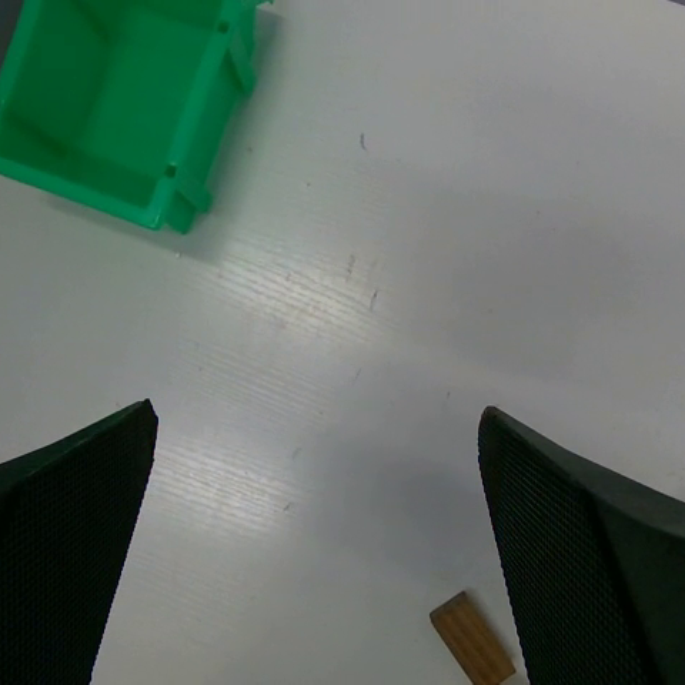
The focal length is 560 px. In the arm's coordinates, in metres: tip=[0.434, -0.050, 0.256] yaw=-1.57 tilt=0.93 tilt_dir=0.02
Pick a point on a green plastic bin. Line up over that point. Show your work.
Green plastic bin: at (114, 99)
Going straight down, the gripper lands at: (341, 387)
Offset right in the image ~ -0.165 m
Offset up in the image ~ 0.206 m
Image right, in the arm's axes = (cos(yaw), sin(yaw)) = (cos(-1.57), sin(-1.57)) = (0.001, -1.000)
Image up, in the arm's axes = (-sin(yaw), cos(yaw)) = (1.000, 0.001)
Move = offset right * image right + offset up * image up = -0.165 * (0.001, -1.000) + 0.206 * (1.000, 0.001) = (0.206, 0.165) m
Goal = tip + move = (0.434, -0.050) + (0.206, 0.165) = (0.640, 0.115) m
Length of the move = sqrt(0.206**2 + 0.165**2) = 0.264 m
Lined up before moving (within 0.02 m)? 0.264 >= 0.02, so no
